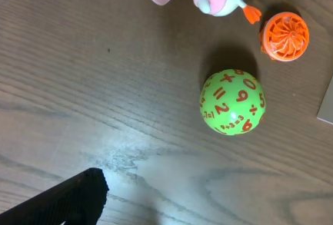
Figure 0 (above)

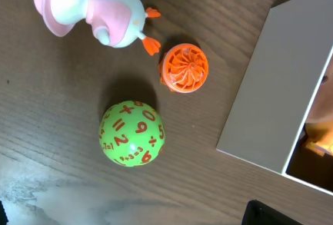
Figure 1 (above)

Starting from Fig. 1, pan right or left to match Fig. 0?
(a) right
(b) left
b
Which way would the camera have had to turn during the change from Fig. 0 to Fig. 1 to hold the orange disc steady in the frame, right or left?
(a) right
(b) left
b
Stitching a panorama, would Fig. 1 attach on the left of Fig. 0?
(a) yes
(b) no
b
